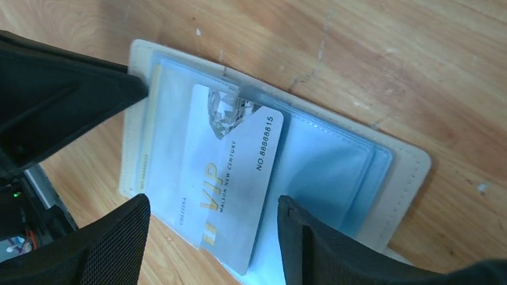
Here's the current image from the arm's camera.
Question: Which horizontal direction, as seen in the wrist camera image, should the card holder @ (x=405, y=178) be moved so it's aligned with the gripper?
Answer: left

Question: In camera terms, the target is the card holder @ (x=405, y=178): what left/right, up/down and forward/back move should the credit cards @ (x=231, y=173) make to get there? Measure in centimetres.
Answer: 6.4 right, 0.0 down, 4.4 back

